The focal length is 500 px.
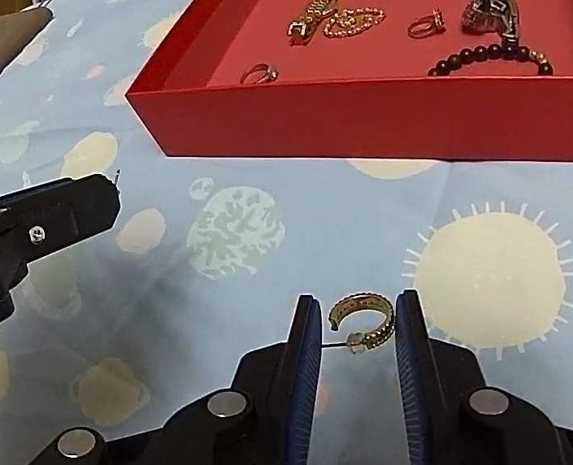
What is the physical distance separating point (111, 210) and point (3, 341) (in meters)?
0.152

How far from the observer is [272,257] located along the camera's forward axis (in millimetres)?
223

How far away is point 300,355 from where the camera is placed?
0.097 m

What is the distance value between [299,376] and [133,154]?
0.239 m

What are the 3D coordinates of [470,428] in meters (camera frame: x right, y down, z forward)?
(0.029, 0.033, 0.074)

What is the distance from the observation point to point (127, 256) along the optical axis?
25.2cm

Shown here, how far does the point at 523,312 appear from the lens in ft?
0.563

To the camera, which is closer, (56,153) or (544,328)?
(544,328)

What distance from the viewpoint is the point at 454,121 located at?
0.643ft

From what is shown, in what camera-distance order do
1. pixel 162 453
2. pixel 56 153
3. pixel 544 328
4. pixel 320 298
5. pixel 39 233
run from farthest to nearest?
pixel 56 153 → pixel 320 298 → pixel 544 328 → pixel 39 233 → pixel 162 453

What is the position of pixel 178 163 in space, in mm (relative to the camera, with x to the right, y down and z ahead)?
(-62, -38, 279)

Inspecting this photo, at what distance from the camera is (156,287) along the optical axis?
234 mm

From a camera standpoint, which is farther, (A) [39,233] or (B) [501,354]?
(B) [501,354]

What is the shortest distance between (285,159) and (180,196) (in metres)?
0.060

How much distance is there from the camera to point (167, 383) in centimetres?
20.5

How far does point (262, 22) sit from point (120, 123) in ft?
0.407

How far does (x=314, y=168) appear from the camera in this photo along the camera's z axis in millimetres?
242

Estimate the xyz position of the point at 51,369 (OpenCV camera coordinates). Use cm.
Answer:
(-11.9, 7.1, 22.7)

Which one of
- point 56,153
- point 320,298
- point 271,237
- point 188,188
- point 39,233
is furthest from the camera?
point 56,153

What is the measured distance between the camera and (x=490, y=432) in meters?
0.071

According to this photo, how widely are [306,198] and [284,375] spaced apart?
0.150 meters

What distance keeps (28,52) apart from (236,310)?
0.418m

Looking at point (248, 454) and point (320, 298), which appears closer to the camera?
point (248, 454)
